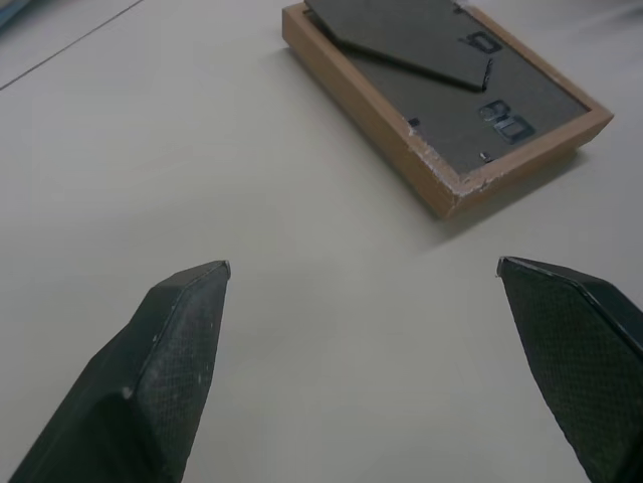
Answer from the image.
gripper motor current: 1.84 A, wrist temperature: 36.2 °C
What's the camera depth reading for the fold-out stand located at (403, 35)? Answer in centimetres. 24.5 centimeters.
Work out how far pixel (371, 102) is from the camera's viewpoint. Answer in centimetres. 21.5 centimeters.
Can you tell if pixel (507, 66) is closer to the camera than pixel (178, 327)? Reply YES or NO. NO.
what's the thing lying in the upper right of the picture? a picture frame, face down
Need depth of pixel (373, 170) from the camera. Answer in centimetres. 22.7 centimeters.
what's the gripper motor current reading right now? the gripper motor current is 1.84 A.
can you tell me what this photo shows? a wooden-edged picture frame lies face down on a pale surface, with two dark gripper fingers reaching in from the bottom corners.
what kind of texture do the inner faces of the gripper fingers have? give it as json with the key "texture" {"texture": "fine grid-like"}
